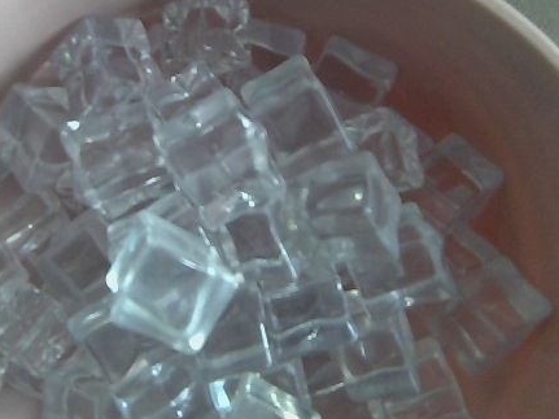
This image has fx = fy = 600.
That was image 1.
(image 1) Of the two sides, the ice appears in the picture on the left.
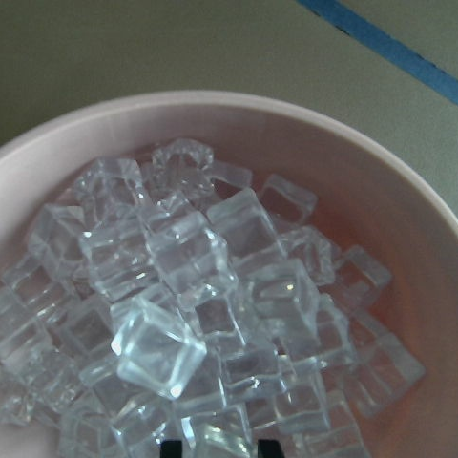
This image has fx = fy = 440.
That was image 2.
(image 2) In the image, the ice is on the left.
